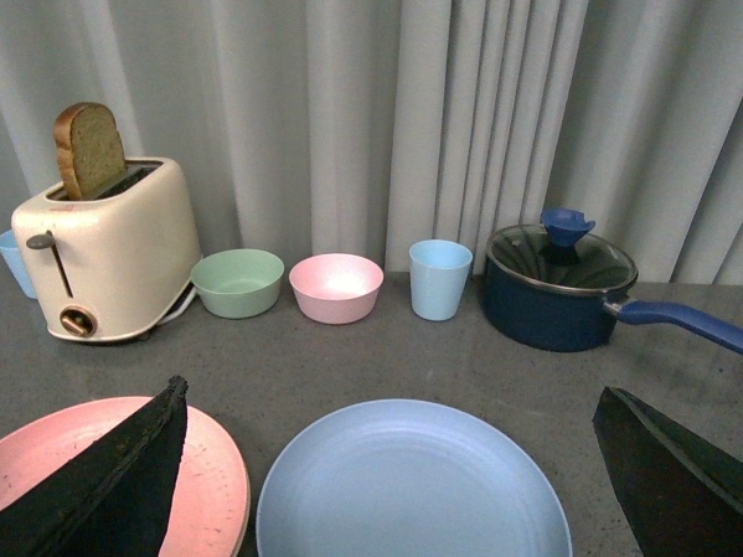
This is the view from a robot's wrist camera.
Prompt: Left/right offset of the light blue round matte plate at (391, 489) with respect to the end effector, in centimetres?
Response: 2.8 cm right

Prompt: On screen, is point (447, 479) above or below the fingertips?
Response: below

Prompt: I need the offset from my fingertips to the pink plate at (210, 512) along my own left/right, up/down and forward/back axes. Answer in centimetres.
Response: 11.2 cm left, then 26.5 cm down, then 16.3 cm forward

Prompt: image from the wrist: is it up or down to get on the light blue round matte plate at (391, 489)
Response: down

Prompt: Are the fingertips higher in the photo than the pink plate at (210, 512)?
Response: yes

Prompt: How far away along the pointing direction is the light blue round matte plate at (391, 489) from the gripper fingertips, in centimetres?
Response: ~19.1 cm

